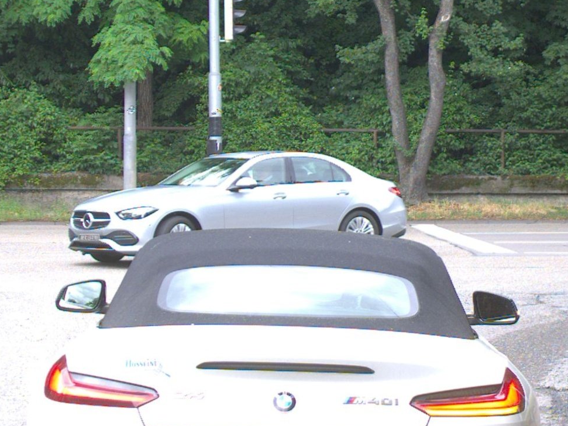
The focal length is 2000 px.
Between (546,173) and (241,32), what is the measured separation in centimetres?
723

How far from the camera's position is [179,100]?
4086 centimetres

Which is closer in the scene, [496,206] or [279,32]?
[496,206]

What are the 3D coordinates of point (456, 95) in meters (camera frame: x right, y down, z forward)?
(3.27, -2.21, 38.00)

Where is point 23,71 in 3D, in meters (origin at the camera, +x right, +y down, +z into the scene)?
(-5.28, -2.84, 40.63)

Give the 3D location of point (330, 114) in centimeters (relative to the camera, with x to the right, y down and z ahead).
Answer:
(92, -195, 4009)

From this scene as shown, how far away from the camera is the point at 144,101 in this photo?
4453 cm

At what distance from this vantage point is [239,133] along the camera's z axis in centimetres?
3946

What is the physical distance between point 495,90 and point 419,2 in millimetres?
2993

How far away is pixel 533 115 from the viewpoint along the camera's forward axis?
39616 millimetres

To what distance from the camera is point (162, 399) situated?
653cm

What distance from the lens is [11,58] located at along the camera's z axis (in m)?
37.7

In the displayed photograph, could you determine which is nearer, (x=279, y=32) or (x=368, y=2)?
(x=368, y=2)

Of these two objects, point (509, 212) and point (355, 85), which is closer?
point (509, 212)

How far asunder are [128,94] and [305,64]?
12.4 ft

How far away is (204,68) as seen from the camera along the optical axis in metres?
39.6

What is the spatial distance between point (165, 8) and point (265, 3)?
14.6 feet

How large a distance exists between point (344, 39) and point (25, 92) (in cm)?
727

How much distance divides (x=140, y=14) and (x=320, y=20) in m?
5.32

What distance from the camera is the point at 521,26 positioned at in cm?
3867

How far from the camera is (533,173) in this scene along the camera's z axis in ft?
130
